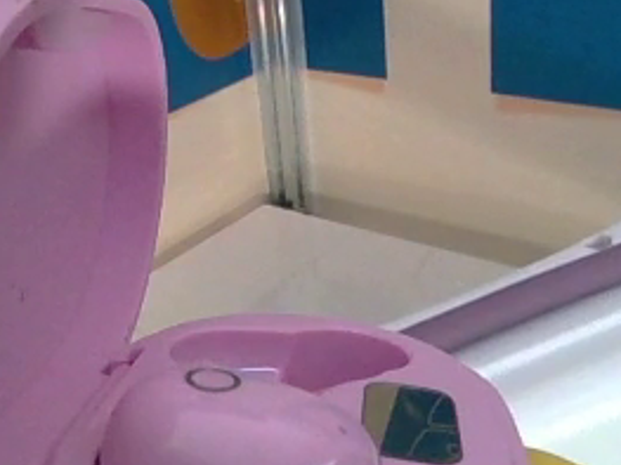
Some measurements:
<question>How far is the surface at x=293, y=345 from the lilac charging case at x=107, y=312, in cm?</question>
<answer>2.0 centimetres</answer>
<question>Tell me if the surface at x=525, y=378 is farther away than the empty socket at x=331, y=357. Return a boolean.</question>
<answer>true</answer>
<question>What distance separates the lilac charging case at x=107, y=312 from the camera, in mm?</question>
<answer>100 millimetres</answer>
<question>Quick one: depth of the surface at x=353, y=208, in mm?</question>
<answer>1000 millimetres</answer>
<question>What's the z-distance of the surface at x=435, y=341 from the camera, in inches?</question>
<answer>7.0 inches</answer>
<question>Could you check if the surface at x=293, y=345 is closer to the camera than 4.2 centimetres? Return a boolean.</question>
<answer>false</answer>
